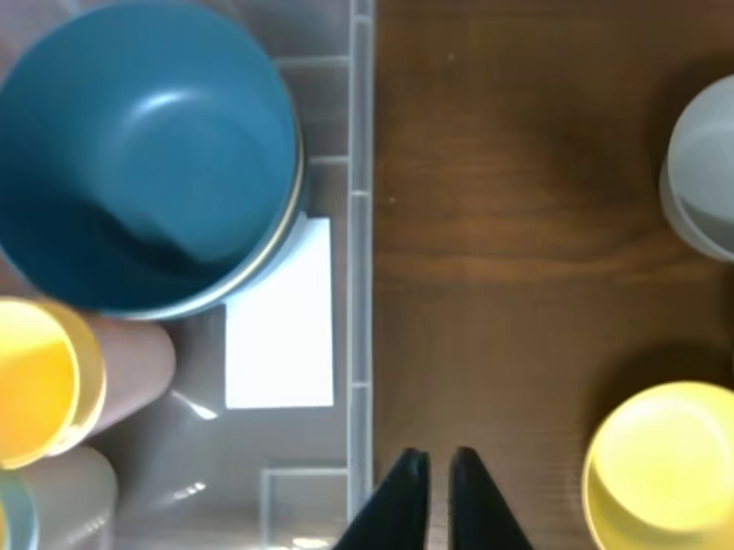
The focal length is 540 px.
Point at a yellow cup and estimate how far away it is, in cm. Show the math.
Position in the image: (14, 377)
Opposite edges: (15, 298), (15, 468)
Size in pixels = 468 - 298 = 170 px
True size ≈ 7.8 cm
Distance from the camera = focal length × true size / size in pixels = 540 × 7.8 / 170 = 24.8 cm
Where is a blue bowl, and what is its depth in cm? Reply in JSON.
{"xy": [142, 146], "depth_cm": 33.6}
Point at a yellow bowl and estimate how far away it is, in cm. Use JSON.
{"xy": [690, 478], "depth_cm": 33.6}
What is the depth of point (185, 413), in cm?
34.9
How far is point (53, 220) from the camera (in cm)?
30.2
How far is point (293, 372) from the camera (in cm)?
34.9
